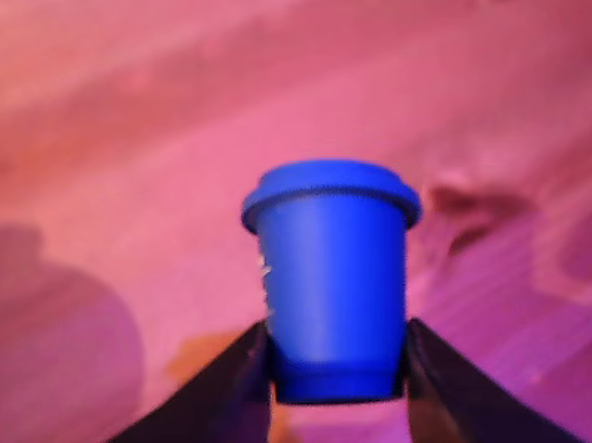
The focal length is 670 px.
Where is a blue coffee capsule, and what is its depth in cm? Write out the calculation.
Position in the image: (330, 277)
Edges: (330, 159), (330, 403)
Size in pixels = 403 - 159 = 244 px
Physical size ~ 4.1 cm
Depth = focal length * physical size / size in pixels = 670 * 4.1 / 244 = 11.3 cm
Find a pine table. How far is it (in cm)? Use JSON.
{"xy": [51, 98], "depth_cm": 26.5}
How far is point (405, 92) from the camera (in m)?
0.272
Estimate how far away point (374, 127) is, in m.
0.261
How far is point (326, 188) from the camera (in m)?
0.115
